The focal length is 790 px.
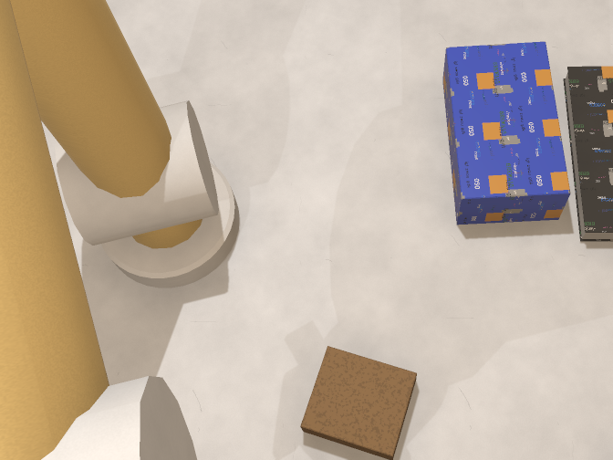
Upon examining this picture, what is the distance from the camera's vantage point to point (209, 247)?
2.484ft

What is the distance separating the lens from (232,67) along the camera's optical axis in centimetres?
88.2

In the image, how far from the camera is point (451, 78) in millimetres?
779

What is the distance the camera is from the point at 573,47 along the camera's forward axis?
2.790 feet

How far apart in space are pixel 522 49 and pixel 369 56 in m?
0.170

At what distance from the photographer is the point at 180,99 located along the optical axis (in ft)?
2.858

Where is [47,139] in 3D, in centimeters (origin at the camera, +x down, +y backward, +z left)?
(-9.8, -86.7, 27.9)

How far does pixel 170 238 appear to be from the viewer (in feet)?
2.444

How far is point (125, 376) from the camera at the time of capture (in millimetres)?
750

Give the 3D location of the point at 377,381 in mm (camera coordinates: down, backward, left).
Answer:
(133, -697, -62)

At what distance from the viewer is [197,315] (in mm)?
768

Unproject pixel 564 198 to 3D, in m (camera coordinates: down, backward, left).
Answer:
(-0.029, -0.727, -0.239)

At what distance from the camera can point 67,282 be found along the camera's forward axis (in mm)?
298

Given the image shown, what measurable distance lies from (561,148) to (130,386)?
0.547m
